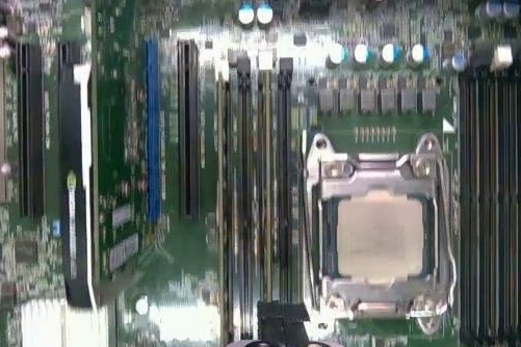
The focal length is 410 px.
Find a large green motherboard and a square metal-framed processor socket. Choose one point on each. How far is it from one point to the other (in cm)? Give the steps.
Large green motherboard: at (208, 105), depth: about 21.2 cm
Square metal-framed processor socket: at (379, 258), depth: about 20.6 cm
Difference in the image plane: about 11.6 cm
Depth difference = 21.2 - 20.6 = 0.6 cm
Straight-line distance = sqrt(difference in the image plane^2 + depth difference^2) = sqrt(11.6^2 + 0.6^2) = 11.6 cm
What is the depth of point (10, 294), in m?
0.212
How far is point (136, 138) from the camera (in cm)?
18.4
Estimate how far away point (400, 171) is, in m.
0.209
